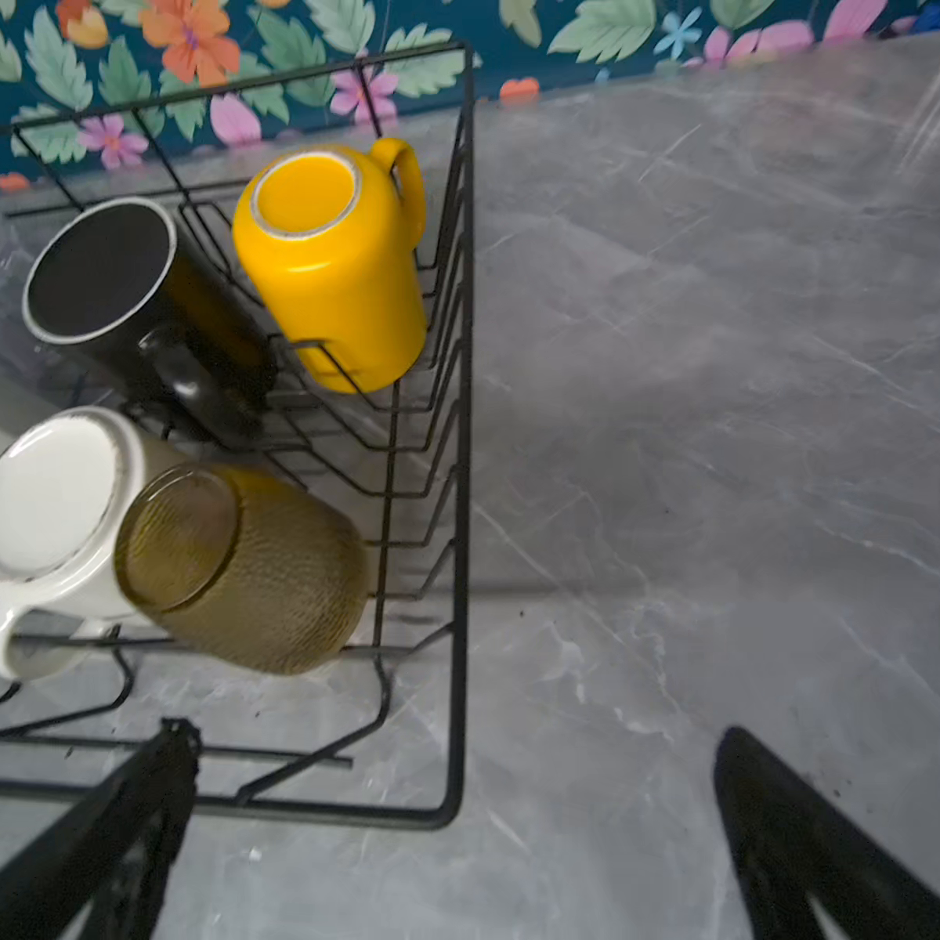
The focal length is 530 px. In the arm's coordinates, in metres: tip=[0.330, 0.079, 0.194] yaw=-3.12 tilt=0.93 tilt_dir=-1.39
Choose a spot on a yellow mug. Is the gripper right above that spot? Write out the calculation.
Yellow mug: pixel (326, 223)
Going straight down, the gripper lands at: (519, 733)
Offset right in the picture ≈ -0.060 m
Offset up in the picture ≈ 0.189 m
Picture right, in the arm's axes = (cos(yaw), sin(yaw)) = (cos(-3.12), sin(-3.12)) = (-1.000, -0.022)
Picture up, in the arm's axes = (-sin(yaw), cos(yaw)) = (0.022, -1.000)
Move = offset right × picture right + offset up × picture up = -0.060 × (-1.000, -0.022) + 0.189 × (0.022, -1.000) = (0.064, -0.188) m
Goal = tip + move = (0.330, 0.079) + (0.064, -0.188) = (0.394, -0.109) m
Distance to move = √(0.064² + (-0.188)²) = 0.199 m
Lined up (within 0.02 m)? 0.199 ≥ 0.02, so no
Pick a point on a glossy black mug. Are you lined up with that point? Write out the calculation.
Glossy black mug: pixel (127, 301)
Going straight down, the gripper lands at: (519, 733)
Offset right in the picture ≈ -0.150 m
Offset up in the picture ≈ 0.162 m
Picture right, in the arm's axes = (cos(yaw), sin(yaw)) = (cos(-3.12), sin(-3.12)) = (-1.000, -0.022)
Picture up, in the arm's axes = (-sin(yaw), cos(yaw)) = (0.022, -1.000)
Move = offset right × picture right + offset up × picture up = -0.150 × (-1.000, -0.022) + 0.162 × (0.022, -1.000) = (0.154, -0.159) m
Goal = tip + move = (0.330, 0.079) + (0.154, -0.159) = (0.484, -0.080) m
Distance to move = √(0.154² + (-0.159)²) = 0.221 m
Lined up (within 0.02 m)? 0.221 ≥ 0.02, so no
